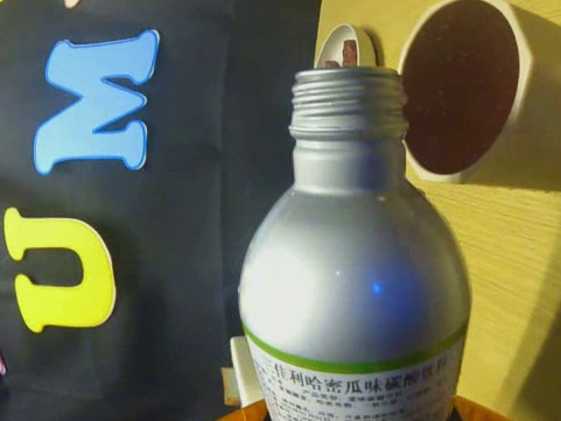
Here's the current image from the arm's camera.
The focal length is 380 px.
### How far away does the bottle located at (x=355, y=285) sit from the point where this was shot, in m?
0.075 meters

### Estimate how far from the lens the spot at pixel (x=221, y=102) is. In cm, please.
76.8 centimeters

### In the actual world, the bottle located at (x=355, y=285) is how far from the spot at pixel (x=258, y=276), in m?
0.024 meters

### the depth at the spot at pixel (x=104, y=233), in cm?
76.4 centimeters

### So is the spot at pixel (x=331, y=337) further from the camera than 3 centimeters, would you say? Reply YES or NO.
YES

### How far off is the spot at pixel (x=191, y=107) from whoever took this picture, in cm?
76.3 centimeters

